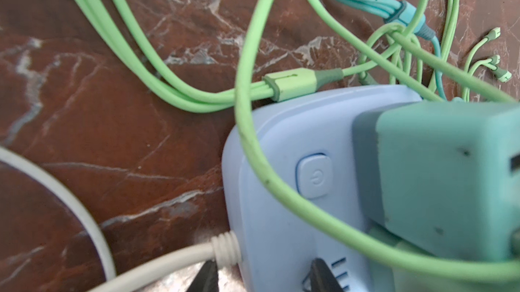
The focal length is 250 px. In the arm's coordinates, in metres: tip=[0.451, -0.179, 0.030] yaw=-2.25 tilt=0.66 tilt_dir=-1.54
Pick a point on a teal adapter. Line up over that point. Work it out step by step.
Teal adapter: at (453, 173)
Spot straight below the gripper: (261, 276)
Offset right in the picture ≈ 0.026 m
Offset up in the picture ≈ 0.043 m
Picture right, in the arm's axes = (cos(yaw), sin(yaw)) = (cos(-2.25), sin(-2.25)) = (-0.628, -0.778)
Picture up, in the arm's axes = (-sin(yaw), cos(yaw)) = (0.778, -0.628)
Move = offset right × picture right + offset up × picture up = 0.026 × (-0.628, -0.778) + 0.043 × (0.778, -0.628) = (0.017, -0.047) m
Target = tip + move = (0.451, -0.179) + (0.017, -0.047) = (0.468, -0.226) m
Distance to move = √(0.017² + (-0.047)²) = 0.050 m
Lined up to begin with (within 0.02 m)? 0.050 ≥ 0.02, so no
